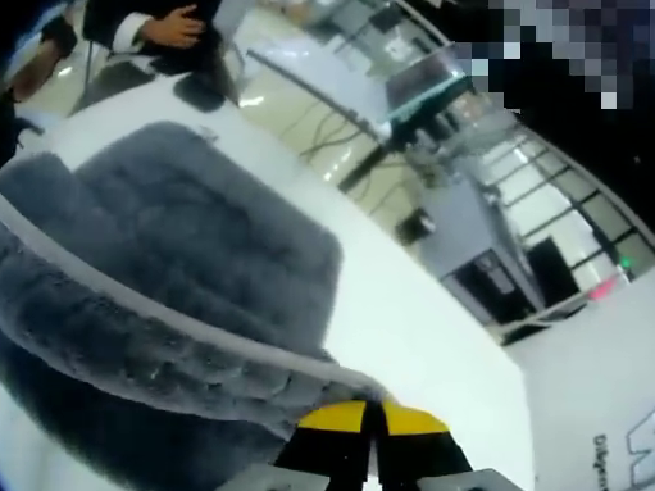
How far back from the lens is the spot at (219, 204)?
Answer: 0.9 feet
Quick one: depth of the spot at (499, 126)?
Answer: 14.3 feet
How much more depth does the spot at (465, 227) have than the spot at (177, 291)?
Answer: 5.6 feet
Need depth of the spot at (300, 108) from the camera.
Answer: 6.3 feet
